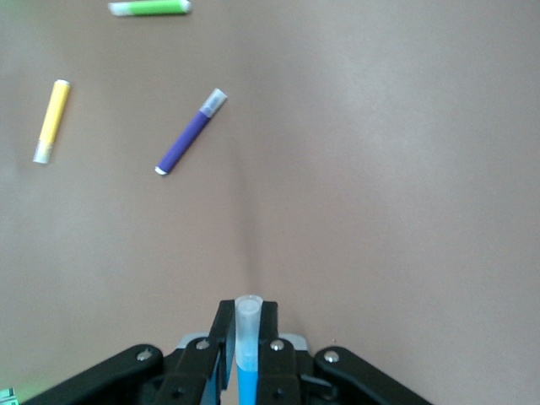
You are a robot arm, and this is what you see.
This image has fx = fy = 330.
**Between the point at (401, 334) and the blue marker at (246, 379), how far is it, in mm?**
I get 218 mm.

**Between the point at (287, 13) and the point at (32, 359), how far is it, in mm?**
I get 605 mm.

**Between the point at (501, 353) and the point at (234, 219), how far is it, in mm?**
I get 295 mm.

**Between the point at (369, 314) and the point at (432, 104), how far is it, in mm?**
I get 223 mm.

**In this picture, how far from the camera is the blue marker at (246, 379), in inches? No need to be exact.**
Its depth is about 6 in.

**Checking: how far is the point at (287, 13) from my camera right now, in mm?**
Close to 393 mm.

